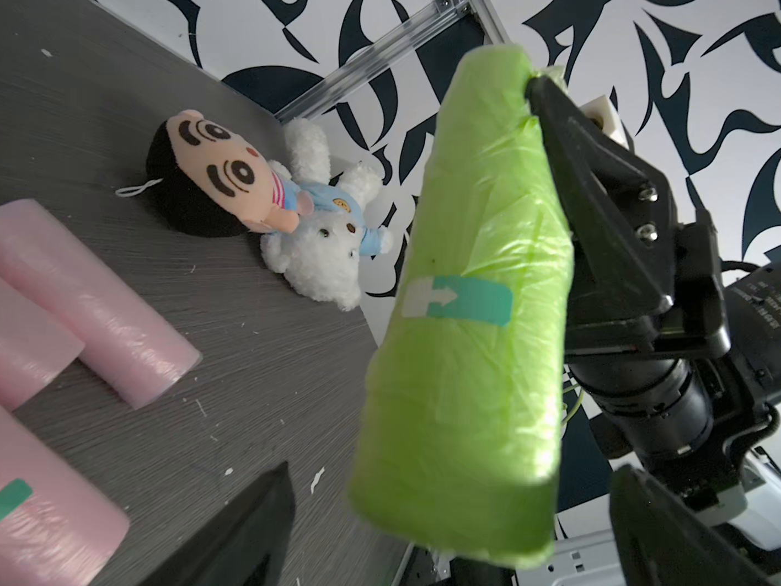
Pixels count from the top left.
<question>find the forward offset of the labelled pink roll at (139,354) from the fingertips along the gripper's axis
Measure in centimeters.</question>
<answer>Close to 14.2 cm.</answer>
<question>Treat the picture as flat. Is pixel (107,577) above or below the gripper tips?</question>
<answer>In the picture, pixel (107,577) is below the gripper tips.</answer>
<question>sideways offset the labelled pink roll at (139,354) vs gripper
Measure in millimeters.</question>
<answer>About 209 mm left.</answer>
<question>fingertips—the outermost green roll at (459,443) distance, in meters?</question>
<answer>0.026 m.</answer>
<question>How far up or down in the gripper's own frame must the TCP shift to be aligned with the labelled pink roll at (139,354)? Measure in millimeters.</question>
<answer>Move 66 mm down.</answer>
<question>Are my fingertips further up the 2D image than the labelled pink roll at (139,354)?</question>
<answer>No.</answer>
